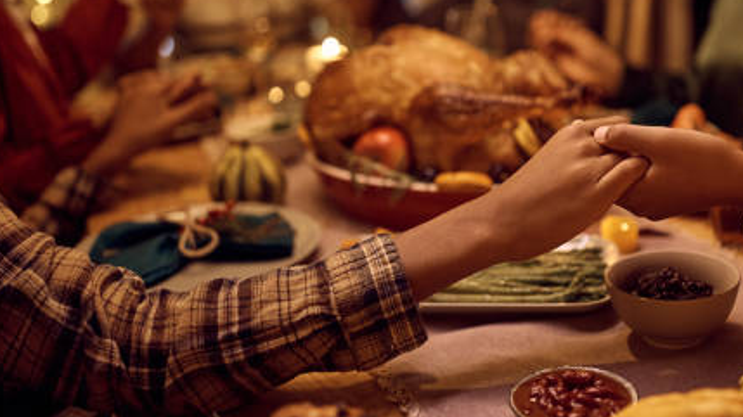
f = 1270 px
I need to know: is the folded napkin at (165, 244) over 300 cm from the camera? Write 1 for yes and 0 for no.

0

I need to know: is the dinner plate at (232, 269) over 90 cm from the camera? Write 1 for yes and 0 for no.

1

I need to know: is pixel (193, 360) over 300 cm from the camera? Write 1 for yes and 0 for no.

0

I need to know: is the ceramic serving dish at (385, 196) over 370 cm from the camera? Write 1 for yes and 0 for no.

0

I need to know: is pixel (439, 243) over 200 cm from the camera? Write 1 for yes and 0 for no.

0

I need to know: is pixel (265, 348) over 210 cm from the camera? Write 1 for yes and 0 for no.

0

